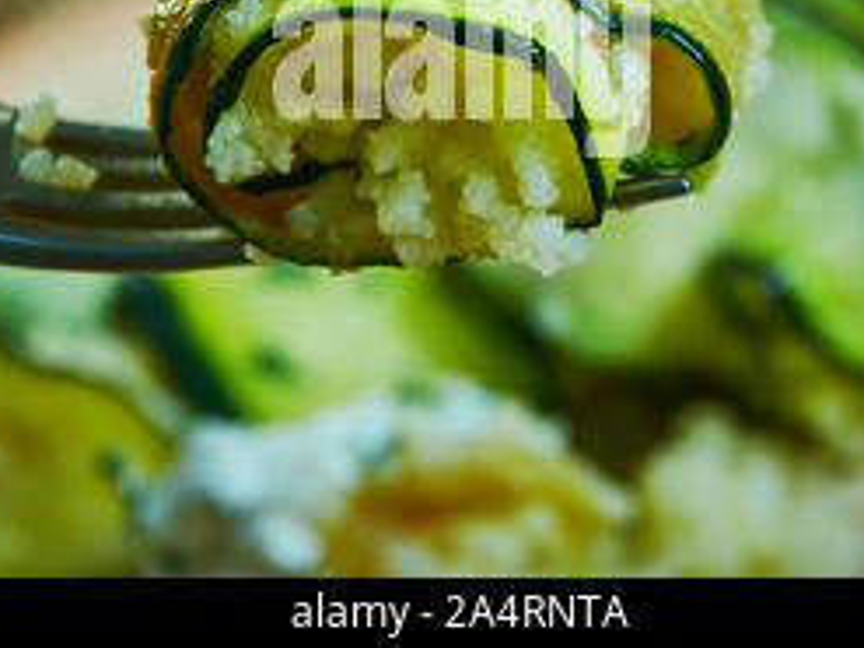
Give me a length estimate for the white cheese crumble located at column 320, row 474.
33 millimeters
Estimate depth: the white cheese crumble located at column 320, row 474.
226 millimeters
